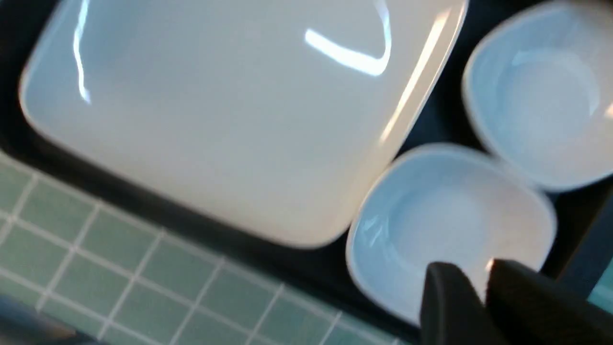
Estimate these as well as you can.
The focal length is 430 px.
> Work out how far the point at (216, 143) is from the camera's viewpoint. Use centimeters.
Depth: 31.1 centimeters.
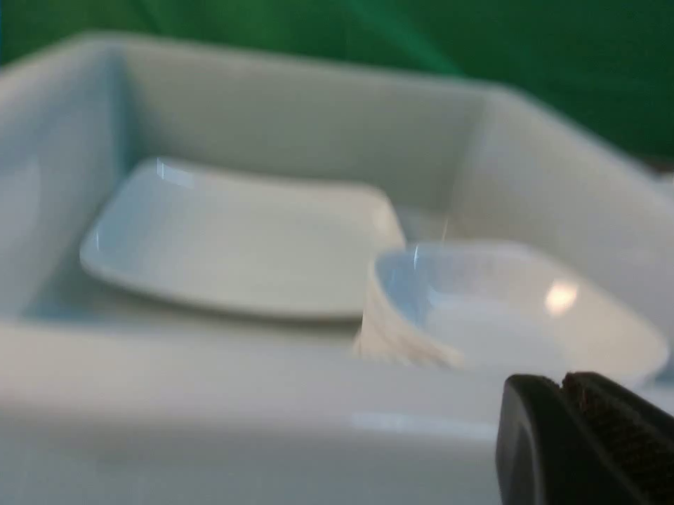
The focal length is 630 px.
> Work out how far the point at (620, 400) is from the camera's viewpoint. Use centimeters.
Depth: 10.4 centimeters.
